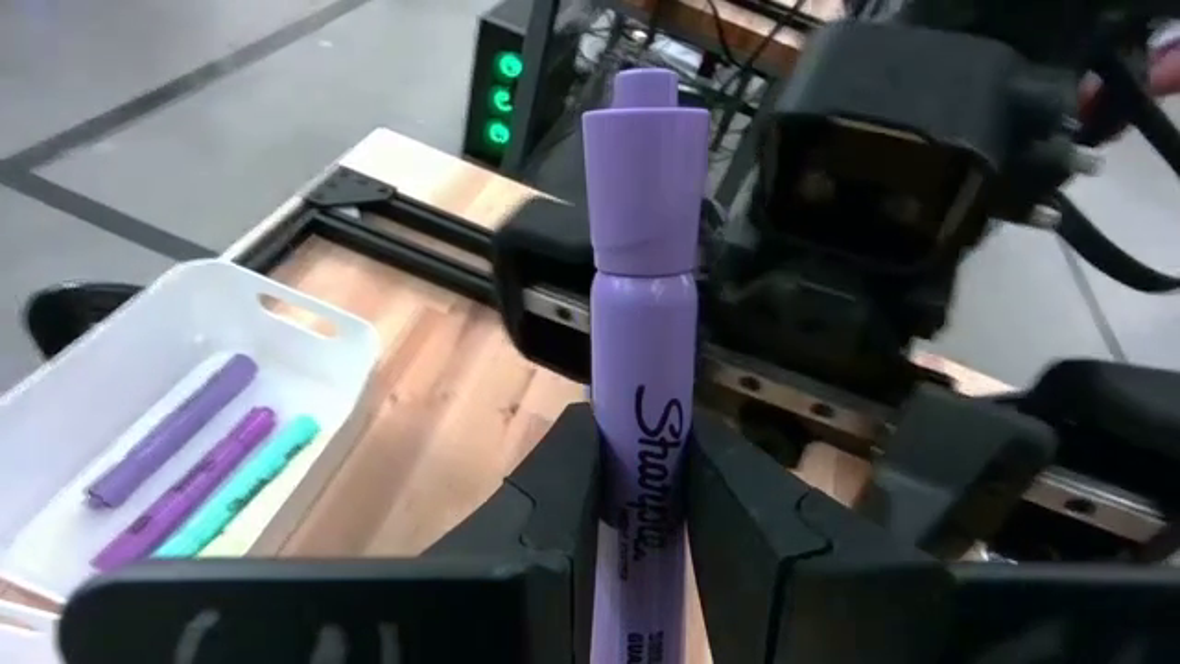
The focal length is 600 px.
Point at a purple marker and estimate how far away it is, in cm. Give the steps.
Position in the image: (646, 135)
Edges: (592, 367), (694, 367)
Size in pixels = 694 - 592 = 102 px
Real size: about 1.4 cm
Depth = focal length * real size / size in pixels = 600 * 1.4 / 102 = 8.2 cm
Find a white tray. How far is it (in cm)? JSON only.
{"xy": [87, 404], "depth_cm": 32.7}
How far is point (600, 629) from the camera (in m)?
0.10
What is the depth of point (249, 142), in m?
1.80
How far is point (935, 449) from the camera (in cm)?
12.3
